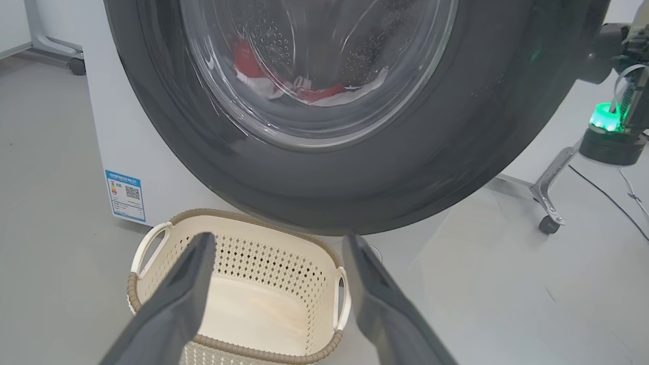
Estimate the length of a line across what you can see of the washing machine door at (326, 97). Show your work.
Physical span: about 46.7 cm
Endpoints: (137, 97), (564, 97)
Apparent span = 564 - 137 = 427 px
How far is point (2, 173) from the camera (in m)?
0.726
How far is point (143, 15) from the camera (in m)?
0.388
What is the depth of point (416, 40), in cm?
37.4
